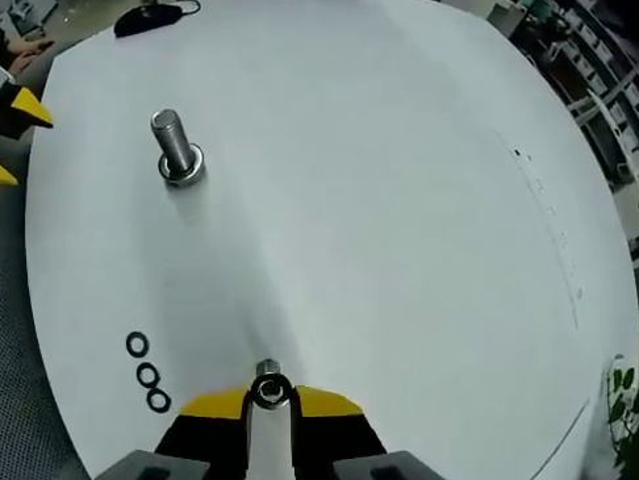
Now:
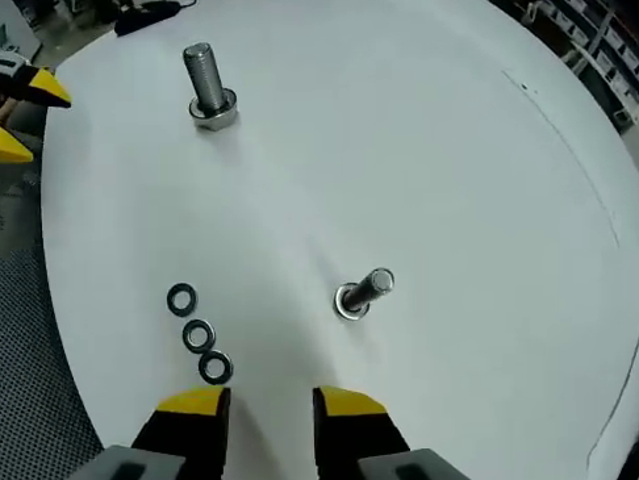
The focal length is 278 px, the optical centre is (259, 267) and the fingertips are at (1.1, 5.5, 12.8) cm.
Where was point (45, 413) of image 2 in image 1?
[28, 416]
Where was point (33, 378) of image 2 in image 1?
[18, 383]
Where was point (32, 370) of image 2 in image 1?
[16, 375]
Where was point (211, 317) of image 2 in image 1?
[158, 363]
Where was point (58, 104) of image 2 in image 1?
[41, 124]
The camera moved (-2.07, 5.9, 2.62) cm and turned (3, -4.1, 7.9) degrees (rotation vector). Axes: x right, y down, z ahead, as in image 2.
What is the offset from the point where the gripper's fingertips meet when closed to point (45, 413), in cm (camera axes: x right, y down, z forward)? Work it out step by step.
In image 1: (28, 416)
Lens distortion: too large to triangulate
Depth by eye ≈ 14.1 cm
Right of the camera ≈ -16.3 cm
Down from the camera ≈ 11.2 cm
From the fingertips = (right, down, depth) − fingertips = (-16.3, 11.2, 14.1) − (1.1, 5.5, 12.8) = (-17.4, 5.7, 1.3) cm
Would closing now pinch that exact spot? no
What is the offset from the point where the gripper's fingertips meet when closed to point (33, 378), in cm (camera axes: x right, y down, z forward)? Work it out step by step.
In image 1: (18, 383)
Lens distortion: too large to triangulate
Depth by eye ≈ 14.8 cm
Right of the camera ≈ -17.5 cm
Down from the camera ≈ 8.6 cm
From the fingertips = (right, down, depth) − fingertips = (-17.5, 8.6, 14.8) − (1.1, 5.5, 12.8) = (-18.6, 3.1, 2.0) cm
Would closing now pinch that exact spot? no
